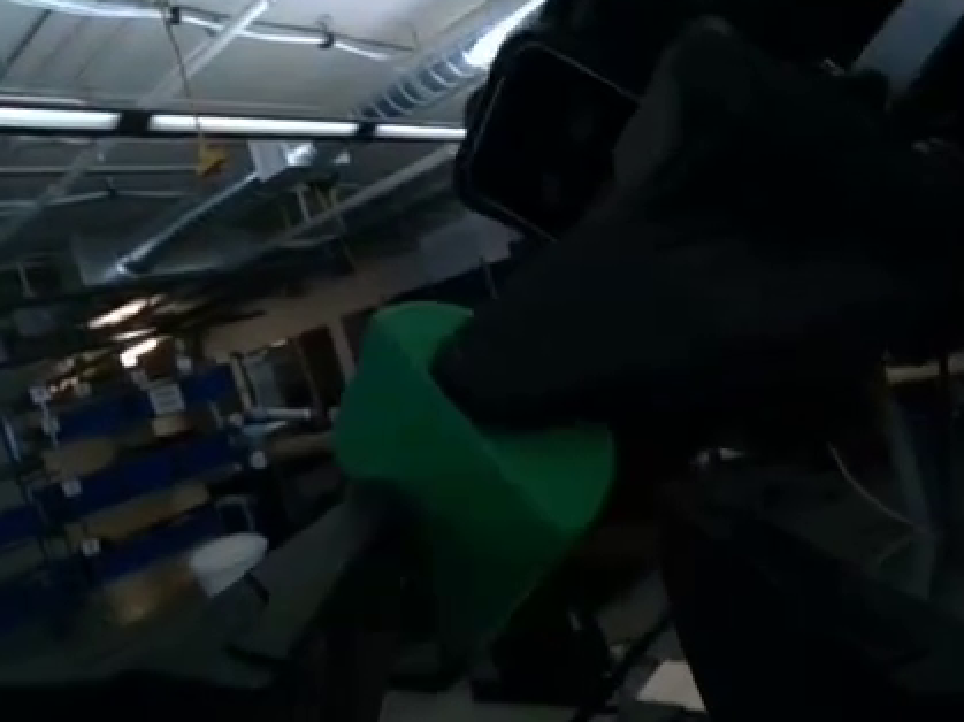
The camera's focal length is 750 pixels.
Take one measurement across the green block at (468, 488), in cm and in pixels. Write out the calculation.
Actual size ≈ 3.7 cm
Edge pixels: (350, 387), (556, 564)
Size in the image = √((556 - 350)² + (564 - 387)²) = 272 px
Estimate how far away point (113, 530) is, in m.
4.139
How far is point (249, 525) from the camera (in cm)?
378.8
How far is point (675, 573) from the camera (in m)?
0.102
